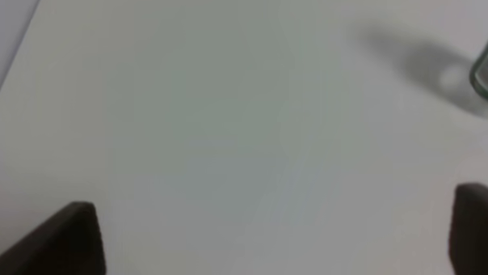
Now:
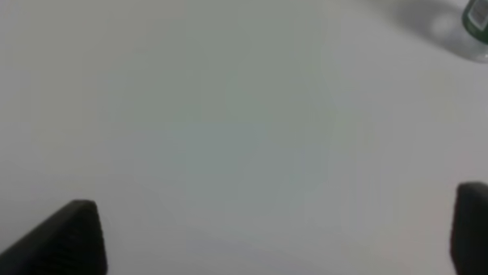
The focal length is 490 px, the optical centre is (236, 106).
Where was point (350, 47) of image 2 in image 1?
[356, 103]
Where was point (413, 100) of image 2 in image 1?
[418, 163]
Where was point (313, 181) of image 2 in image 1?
[317, 253]
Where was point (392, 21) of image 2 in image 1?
[399, 73]
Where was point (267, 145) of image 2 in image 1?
[273, 213]
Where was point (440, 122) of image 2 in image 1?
[445, 187]
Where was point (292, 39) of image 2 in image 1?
[298, 94]
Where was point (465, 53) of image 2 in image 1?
[472, 110]
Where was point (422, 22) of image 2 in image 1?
[429, 74]
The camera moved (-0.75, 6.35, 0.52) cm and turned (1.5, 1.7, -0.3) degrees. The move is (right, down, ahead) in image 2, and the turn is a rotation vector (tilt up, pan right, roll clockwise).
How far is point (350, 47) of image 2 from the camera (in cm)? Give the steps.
Same point in image 1: (356, 103)
Lens distortion: small
Without the rotation = (356, 103) rotated by (-1.5, -1.7, 0.3) degrees = (341, 116)
Shift in y = 116 - 47 = 69 px
Pixels from centre = 116 - 106 = 10 px
Depth = (focal length · move down - pixels from centre · move ahead) / shift = (490 · 6.35 - 10 · 0.52) / 69 = (3111.5 - 5.2) / 69 = 3106.3 / 69 = 45.0 cm
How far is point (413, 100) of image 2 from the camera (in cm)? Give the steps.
Same point in image 1: (418, 163)
Lens distortion: small
Without the rotation = (418, 163) rotated by (-1.5, -1.7, 0.3) degrees = (402, 176)
Shift in y = 176 - 100 = 76 px
Pixels from centre = 176 - 106 = 70 px
Depth = (focal length · move down - pixels from centre · move ahead) / shift = (490 · 6.35 - 70 · 0.52) / 76 = (3111.5 - 36.4) / 76 = 3075.1 / 76 = 40.5 cm
